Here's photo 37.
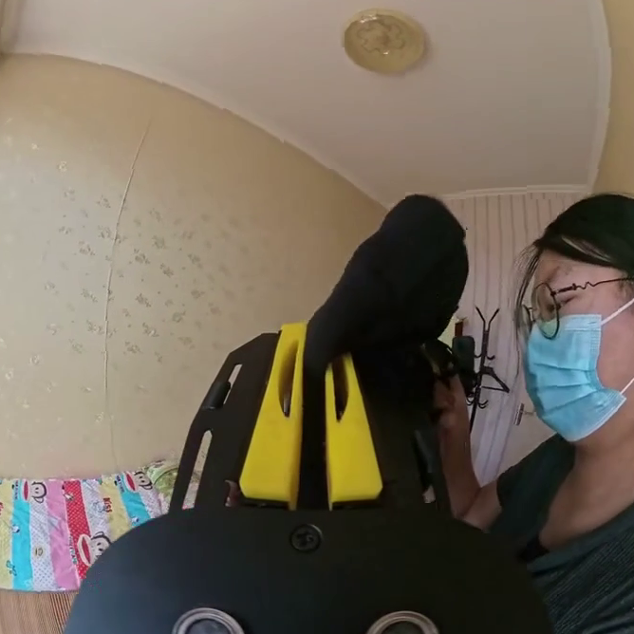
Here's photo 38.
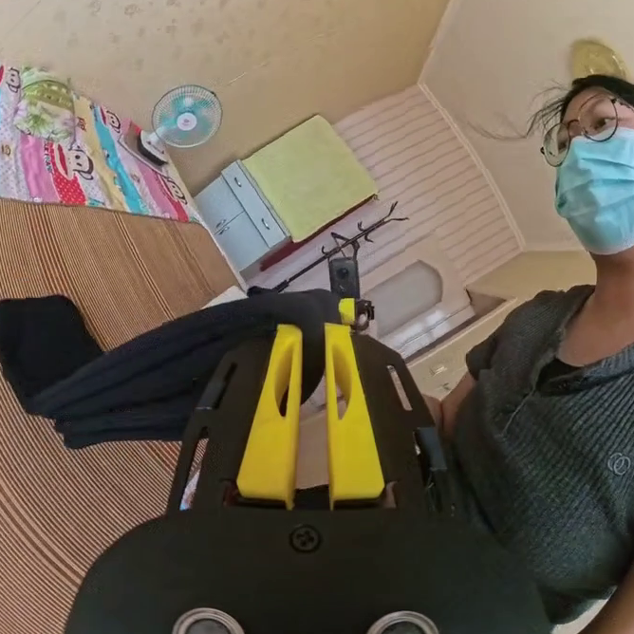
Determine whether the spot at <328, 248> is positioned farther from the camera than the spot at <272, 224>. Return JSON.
{"result": true}

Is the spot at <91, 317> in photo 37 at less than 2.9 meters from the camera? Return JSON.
{"result": true}

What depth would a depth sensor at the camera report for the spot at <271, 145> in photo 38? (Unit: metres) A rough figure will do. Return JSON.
{"result_m": 2.2}

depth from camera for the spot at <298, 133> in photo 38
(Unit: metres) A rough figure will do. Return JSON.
{"result_m": 2.2}

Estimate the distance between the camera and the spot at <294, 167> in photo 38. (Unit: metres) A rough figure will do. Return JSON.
{"result_m": 2.2}

